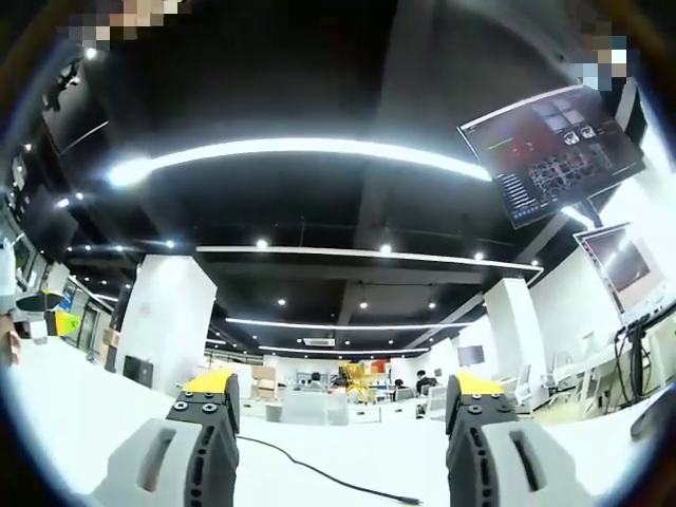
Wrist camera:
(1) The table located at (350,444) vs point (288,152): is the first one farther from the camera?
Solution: no
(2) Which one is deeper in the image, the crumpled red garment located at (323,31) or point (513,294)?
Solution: not found
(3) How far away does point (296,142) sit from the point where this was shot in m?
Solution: 1.49
